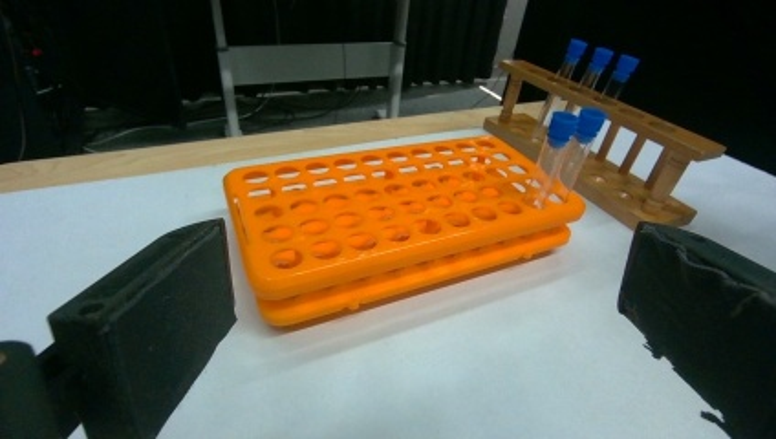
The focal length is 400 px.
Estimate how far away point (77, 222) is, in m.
0.299
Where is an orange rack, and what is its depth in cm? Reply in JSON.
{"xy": [366, 224], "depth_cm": 25.0}
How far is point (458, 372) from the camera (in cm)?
22.7
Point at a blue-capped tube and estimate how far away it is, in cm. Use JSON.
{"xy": [560, 130], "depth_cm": 24.5}
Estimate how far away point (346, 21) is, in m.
2.001
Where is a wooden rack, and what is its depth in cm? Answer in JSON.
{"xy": [637, 200], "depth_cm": 37.2}
